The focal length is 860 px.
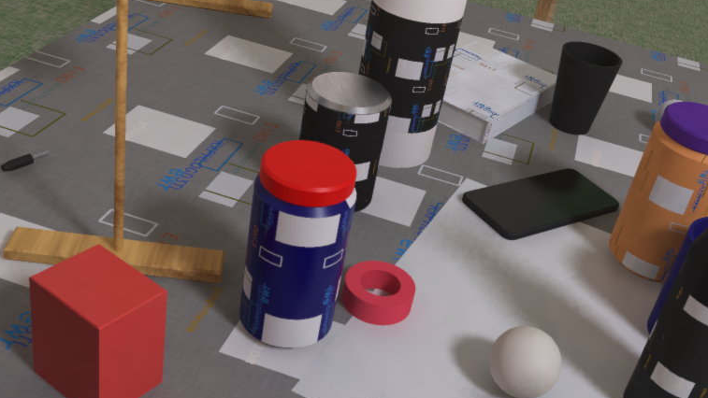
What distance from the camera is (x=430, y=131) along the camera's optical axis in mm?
852

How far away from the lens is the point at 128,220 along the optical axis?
71.3 centimetres

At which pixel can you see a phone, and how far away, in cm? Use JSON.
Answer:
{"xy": [539, 203], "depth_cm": 82.6}

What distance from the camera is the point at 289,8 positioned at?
1.166 metres

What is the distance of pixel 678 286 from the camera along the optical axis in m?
0.562

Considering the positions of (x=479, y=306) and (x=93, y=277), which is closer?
(x=93, y=277)

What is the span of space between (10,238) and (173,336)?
0.153 meters

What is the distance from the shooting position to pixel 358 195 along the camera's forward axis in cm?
75.9

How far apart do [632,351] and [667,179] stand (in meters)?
0.147

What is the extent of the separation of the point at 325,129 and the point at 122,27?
210 mm

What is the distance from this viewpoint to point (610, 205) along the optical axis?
0.845 m

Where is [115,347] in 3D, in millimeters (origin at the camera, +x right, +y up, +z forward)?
(-141, -88, 512)

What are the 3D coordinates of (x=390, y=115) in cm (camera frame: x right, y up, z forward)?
(3.5, 8.1, 82.4)

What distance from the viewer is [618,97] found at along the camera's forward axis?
109.6 cm

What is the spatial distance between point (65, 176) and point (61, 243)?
11.4cm

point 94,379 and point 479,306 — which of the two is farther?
point 479,306

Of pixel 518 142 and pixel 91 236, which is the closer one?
pixel 91 236

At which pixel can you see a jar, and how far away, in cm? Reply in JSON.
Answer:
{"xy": [296, 242], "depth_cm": 55.8}

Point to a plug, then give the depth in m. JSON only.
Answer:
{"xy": [21, 161], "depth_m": 0.747}

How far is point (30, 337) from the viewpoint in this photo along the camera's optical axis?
0.587 m
